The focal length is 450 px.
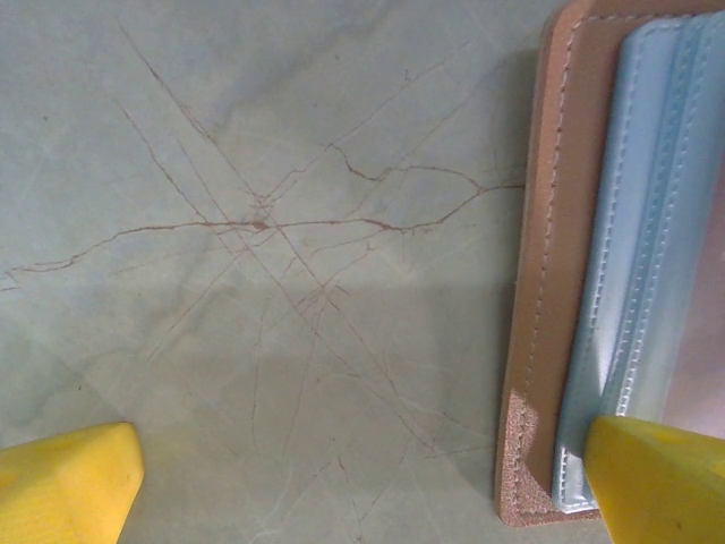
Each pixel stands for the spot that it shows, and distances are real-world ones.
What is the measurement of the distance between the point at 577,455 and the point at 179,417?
3.26 inches

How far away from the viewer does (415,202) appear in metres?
0.08

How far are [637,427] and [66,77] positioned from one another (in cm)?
11.7

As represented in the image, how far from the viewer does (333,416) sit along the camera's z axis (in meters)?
0.09

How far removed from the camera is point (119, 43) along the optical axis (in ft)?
0.23

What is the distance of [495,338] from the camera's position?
0.294 feet

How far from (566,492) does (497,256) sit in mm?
55

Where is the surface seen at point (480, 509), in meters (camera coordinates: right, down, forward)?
(0.029, 0.054, 0.102)

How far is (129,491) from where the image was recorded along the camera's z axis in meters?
0.09

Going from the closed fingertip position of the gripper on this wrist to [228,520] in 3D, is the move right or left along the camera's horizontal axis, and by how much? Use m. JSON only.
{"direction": "left", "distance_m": 0.029}

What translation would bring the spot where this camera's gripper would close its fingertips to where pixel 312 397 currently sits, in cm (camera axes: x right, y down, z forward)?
(-1.0, -1.0, -0.2)

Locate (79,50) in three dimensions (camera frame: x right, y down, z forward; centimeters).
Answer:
(-4.5, -3.6, 7.1)

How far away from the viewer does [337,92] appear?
0.246 ft

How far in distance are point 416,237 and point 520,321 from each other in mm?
25

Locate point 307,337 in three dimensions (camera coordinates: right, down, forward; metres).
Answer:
(-0.009, 0.012, 0.087)

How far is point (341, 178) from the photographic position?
0.260ft

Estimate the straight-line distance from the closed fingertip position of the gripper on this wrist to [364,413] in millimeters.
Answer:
6

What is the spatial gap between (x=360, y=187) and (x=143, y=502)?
8.2 cm

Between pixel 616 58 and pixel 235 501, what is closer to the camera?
pixel 616 58

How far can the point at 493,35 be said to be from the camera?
0.242 ft

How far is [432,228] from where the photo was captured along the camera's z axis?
0.271ft

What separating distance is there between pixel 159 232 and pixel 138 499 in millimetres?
60

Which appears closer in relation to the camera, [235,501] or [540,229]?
[540,229]

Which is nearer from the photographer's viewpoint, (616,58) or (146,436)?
(616,58)
